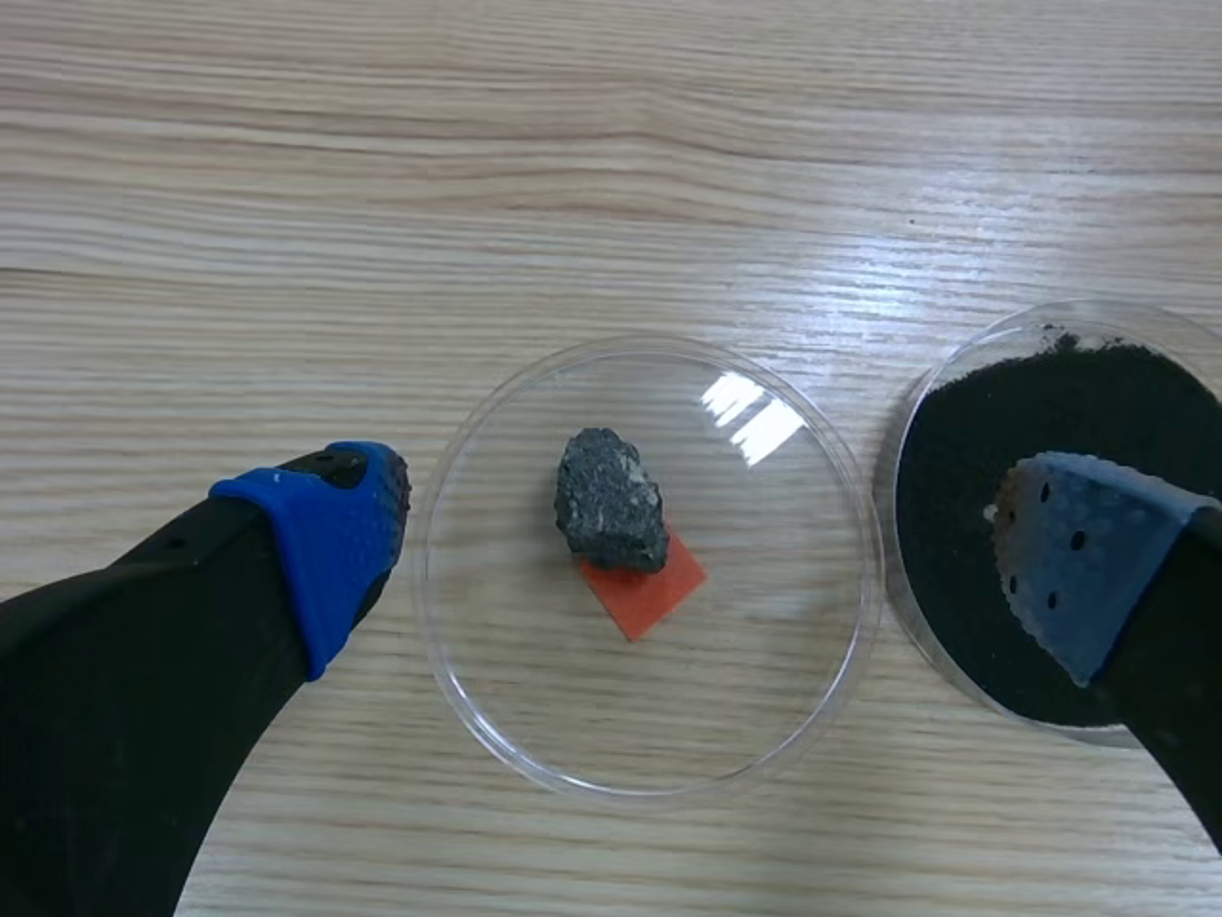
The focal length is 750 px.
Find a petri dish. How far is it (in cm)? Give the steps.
Location: (673, 717)
Edge pixels: (607, 340), (689, 801)
Size in pixels = √((689 − 607)² + (801 − 340)²) = 468 px
Physical size ≈ 9.8 cm
Distance from the camera = focal length × physical size / size in pixels = 750 × 9.8 / 468 = 15.7 cm
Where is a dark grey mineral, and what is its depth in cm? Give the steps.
Location: (608, 505)
Edge pixels: (607, 568), (620, 439)
Size in pixels = √((620 − 607)² + (568 − 439)²) = 130 px
Physical size ≈ 2.6 cm
Distance from the camera = focal length × physical size / size in pixels = 750 × 2.6 / 130 = 15.0 cm
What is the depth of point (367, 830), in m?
0.149
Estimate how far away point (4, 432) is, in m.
0.156
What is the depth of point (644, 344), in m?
0.165
